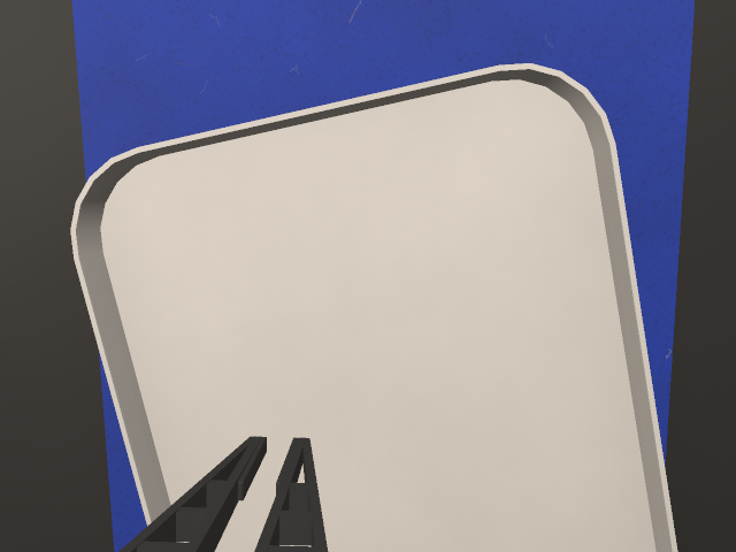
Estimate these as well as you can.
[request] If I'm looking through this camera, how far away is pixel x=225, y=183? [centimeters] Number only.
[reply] 24.4
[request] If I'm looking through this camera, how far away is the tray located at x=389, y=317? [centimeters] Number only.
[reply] 24.8
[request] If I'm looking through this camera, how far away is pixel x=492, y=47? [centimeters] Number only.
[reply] 23.3
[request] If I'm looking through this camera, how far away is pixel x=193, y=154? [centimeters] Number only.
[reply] 24.3
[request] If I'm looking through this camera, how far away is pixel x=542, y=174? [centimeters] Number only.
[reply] 23.6
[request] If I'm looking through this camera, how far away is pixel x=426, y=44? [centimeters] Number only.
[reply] 23.4
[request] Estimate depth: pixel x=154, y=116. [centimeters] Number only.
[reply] 24.5
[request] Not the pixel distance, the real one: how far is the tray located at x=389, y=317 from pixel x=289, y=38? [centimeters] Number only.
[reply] 12.4
